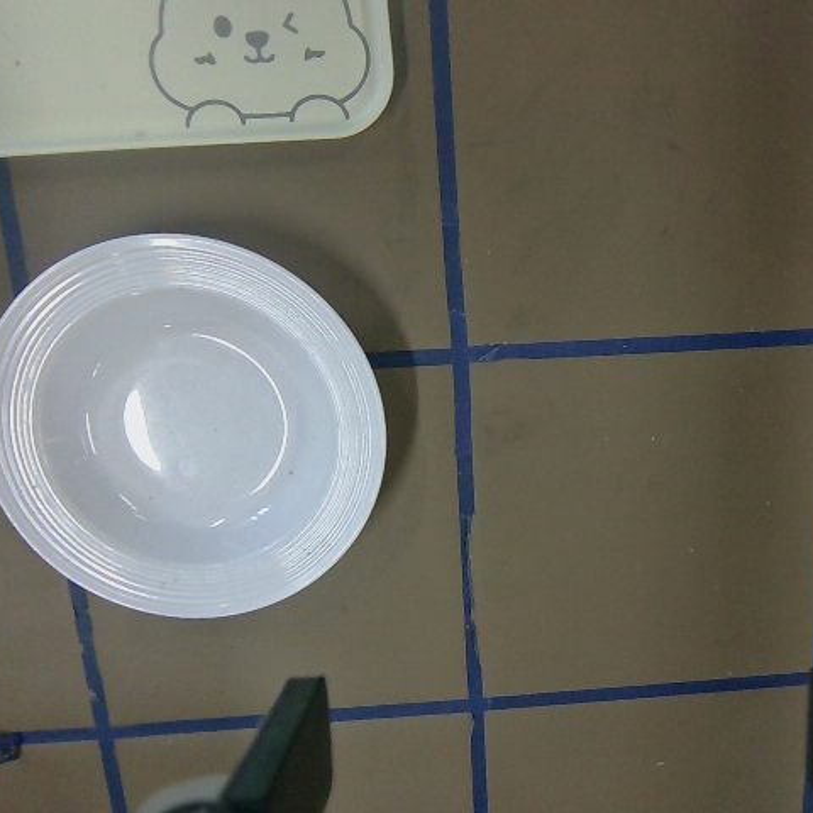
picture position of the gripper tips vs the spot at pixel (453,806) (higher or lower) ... Higher
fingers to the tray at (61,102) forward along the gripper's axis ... 28 centimeters
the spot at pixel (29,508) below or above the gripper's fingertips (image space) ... Above
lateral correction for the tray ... Left
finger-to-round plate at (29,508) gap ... 40 centimeters
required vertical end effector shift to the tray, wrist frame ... 19 centimeters up
